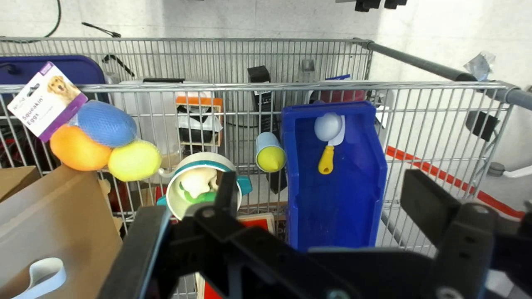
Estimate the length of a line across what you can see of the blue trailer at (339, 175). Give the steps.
Actual size: about 14.9 cm
Opposite edges: (288, 178), (386, 173)
Apparent size = sqrt((386 - 288)^2 + (178 - 173)^2) = 98 px
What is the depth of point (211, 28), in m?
1.107
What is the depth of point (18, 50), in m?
1.047
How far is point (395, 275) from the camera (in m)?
0.085
